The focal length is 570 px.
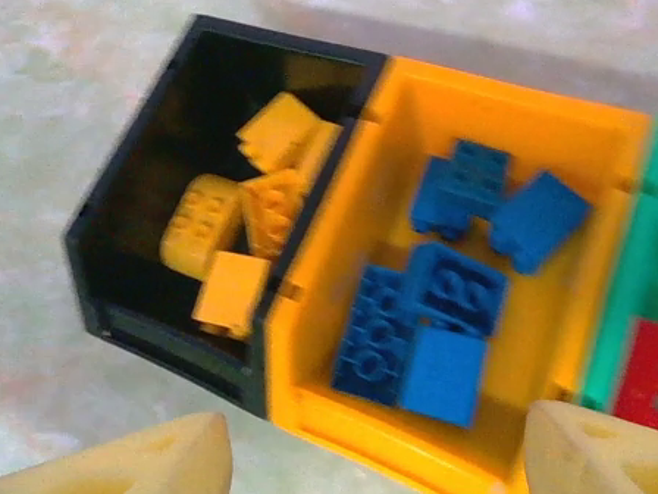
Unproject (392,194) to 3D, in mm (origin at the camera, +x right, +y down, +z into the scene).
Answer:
(34, -28, 300)

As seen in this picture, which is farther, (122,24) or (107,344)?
(122,24)

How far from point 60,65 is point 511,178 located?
0.35 m

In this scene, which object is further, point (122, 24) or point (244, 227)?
point (122, 24)

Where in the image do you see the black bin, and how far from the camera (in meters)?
(127, 190), 0.304 meters

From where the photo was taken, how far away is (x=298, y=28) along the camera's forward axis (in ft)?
1.29

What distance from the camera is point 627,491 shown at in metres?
0.06

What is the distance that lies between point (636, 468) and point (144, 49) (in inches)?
17.07

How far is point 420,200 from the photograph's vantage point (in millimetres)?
306

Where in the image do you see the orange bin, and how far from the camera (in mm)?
(391, 432), 248 mm

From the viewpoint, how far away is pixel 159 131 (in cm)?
31.0

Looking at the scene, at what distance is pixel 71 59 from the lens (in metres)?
0.44

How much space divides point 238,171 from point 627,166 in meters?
0.23

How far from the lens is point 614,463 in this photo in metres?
0.07

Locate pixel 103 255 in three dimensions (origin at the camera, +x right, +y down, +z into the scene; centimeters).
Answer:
(-11.7, 0.4, 30.4)

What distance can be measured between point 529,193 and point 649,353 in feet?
0.29

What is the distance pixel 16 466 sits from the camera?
344 mm

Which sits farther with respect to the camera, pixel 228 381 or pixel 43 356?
pixel 43 356

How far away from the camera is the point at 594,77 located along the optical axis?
0.32m
